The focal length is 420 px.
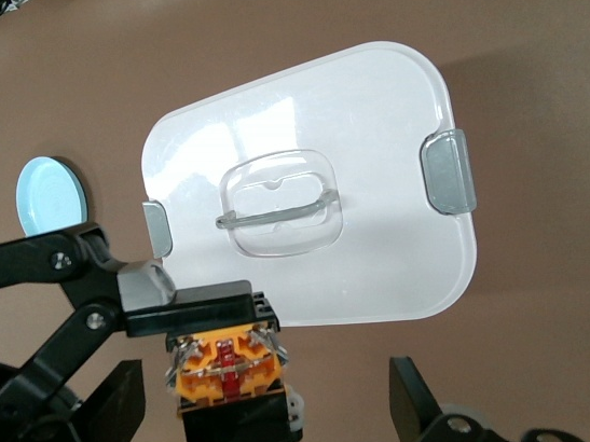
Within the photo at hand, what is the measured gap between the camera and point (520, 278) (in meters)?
0.453

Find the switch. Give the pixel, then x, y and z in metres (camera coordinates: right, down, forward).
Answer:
(223, 370), at (-0.027, 0.057, 0.159)

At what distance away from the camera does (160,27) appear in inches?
23.84

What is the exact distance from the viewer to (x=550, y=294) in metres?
0.443

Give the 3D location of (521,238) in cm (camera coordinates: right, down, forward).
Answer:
(24.3, 1.9, 44.7)

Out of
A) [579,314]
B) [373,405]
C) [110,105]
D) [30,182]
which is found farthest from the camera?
[30,182]

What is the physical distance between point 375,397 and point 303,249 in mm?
276

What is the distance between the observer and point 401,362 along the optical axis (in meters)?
0.140

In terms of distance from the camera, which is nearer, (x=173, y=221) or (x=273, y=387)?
(x=273, y=387)

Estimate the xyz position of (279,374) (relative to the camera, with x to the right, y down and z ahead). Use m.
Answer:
(-0.006, 0.058, 0.158)

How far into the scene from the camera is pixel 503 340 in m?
0.471

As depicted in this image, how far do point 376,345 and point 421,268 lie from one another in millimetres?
225

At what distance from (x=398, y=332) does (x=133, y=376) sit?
0.433 m

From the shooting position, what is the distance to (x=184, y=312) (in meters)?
0.171

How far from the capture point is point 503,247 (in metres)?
0.456

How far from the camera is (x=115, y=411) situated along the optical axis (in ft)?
0.414

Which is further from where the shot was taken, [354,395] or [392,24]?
[354,395]

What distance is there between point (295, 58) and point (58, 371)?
0.455m
